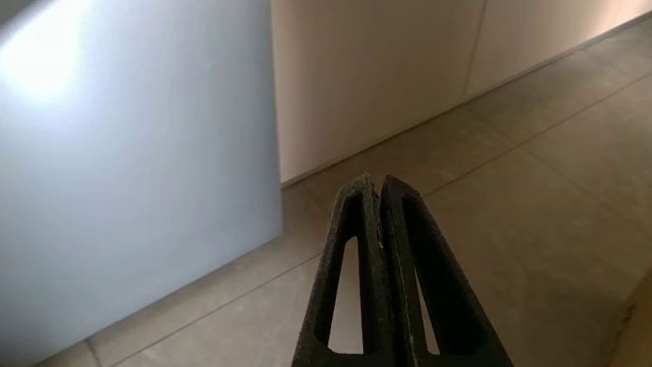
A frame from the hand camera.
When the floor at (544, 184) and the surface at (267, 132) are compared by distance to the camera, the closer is the surface at (267, 132).
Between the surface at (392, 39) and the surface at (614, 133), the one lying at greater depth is the surface at (614, 133).
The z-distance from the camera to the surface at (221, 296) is 111 cm.
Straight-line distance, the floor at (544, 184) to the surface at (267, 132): 76 cm.
